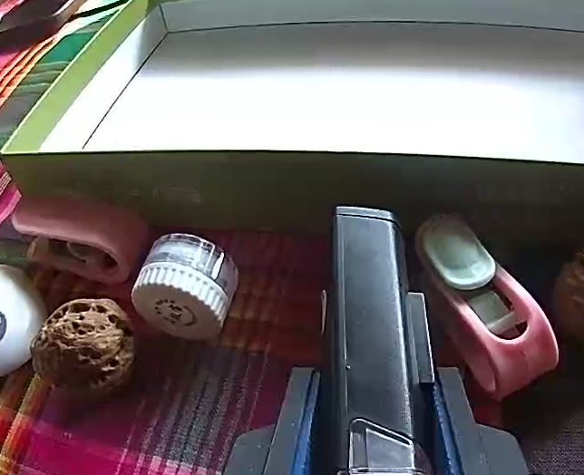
Point (384,169) is less than 0.24 meters from camera, true?
Answer: yes
Point (100,265) is less than 0.44 meters from camera, true?
Answer: yes
Point (340,472) is less than 0.2 meters from camera, true?
Answer: yes
Point (469,162) is less than 0.3 meters from camera, true?
Answer: yes
Point (566,471) is less than 0.3 meters from camera, true?
Answer: yes
Point (520,300) is less than 0.3 meters from camera, true?
Answer: yes
